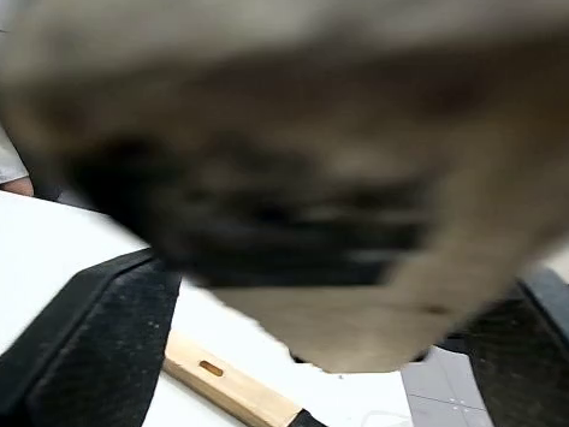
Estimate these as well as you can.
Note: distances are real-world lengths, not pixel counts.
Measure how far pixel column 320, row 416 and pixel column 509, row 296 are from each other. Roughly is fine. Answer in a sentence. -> That's roughly 36 cm.
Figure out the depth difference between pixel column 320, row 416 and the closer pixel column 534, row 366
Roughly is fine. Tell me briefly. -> By about 31 cm.
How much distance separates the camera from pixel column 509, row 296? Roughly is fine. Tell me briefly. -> Depth: 7 cm.
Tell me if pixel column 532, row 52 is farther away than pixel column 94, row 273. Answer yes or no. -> No
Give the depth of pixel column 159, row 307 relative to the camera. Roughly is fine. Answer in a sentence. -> It's about 8 cm away.
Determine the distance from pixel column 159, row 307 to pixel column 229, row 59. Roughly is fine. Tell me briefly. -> Roughly 6 cm.
